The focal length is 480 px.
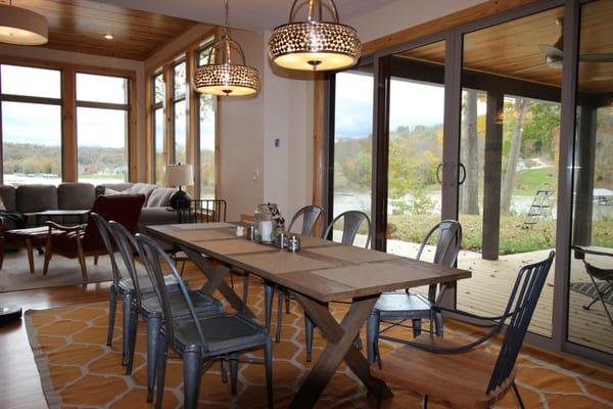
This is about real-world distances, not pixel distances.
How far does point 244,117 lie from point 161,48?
12.0ft

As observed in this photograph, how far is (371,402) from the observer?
2438 millimetres

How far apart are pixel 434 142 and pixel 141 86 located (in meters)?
7.36

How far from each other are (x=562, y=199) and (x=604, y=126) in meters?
0.50

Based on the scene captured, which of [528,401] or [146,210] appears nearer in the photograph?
[528,401]

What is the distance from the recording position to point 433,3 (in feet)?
12.6

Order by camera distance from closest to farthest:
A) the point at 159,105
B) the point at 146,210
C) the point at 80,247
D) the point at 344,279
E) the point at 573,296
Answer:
the point at 344,279 < the point at 573,296 < the point at 80,247 < the point at 146,210 < the point at 159,105

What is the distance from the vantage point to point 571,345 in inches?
121

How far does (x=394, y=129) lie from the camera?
4391 millimetres

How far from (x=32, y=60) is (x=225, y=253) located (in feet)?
26.3

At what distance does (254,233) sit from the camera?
3018 millimetres

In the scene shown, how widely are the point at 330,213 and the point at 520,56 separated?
254 centimetres

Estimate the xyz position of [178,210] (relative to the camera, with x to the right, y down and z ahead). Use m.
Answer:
(-1.75, 0.08, 6.58)

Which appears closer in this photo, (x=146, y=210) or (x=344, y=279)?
(x=344, y=279)

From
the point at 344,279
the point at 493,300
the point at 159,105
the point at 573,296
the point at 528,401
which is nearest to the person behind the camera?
the point at 344,279

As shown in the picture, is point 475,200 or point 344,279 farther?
point 475,200

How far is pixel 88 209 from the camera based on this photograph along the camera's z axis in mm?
8070

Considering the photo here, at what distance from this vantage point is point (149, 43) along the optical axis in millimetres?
8320

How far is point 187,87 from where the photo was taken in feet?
24.5

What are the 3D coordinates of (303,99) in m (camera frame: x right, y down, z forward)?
(-0.03, -1.18, 5.43)

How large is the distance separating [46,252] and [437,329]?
14.5 feet

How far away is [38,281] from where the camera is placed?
497 cm

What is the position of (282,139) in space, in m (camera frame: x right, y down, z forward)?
(-0.28, -0.75, 5.59)
